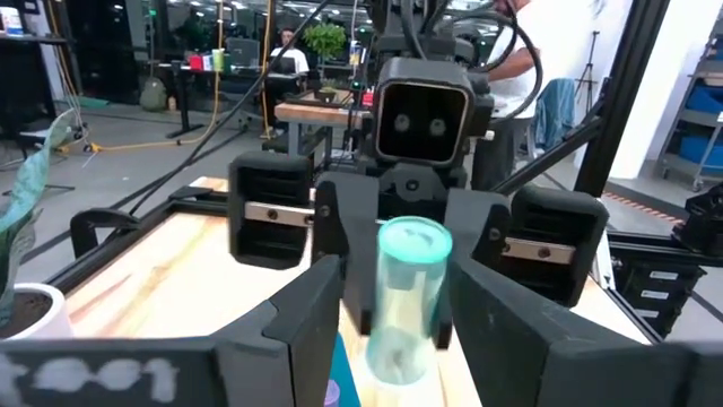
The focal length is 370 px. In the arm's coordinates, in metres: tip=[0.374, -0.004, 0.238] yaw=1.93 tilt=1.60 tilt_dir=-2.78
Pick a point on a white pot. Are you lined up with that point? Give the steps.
White pot: pixel (51, 328)
Going straight down, the gripper lands at: (396, 286)
Error right in the image ≈ -0.264 m
Error up in the image ≈ 0.161 m (measured in the arm's xy plane; from this camera angle, the point appears below the landing spot)
Image right, in the arm's axes = (cos(yaw), sin(yaw)) = (cos(1.93), sin(1.93)) = (-0.352, 0.936)
Image up, in the arm's axes = (-sin(yaw), cos(yaw)) = (-0.936, -0.352)
Move = error right × image right + error up × image up = -0.264 × (-0.352, 0.936) + 0.161 × (-0.936, -0.352) = (-0.058, -0.304) m
Goal = tip + move = (0.374, -0.004) + (-0.058, -0.304) = (0.316, -0.308) m
Distance to move = √((-0.058)² + (-0.304)²) = 0.309 m
Lined up (within 0.02 m)? 0.309 ≥ 0.02, so no
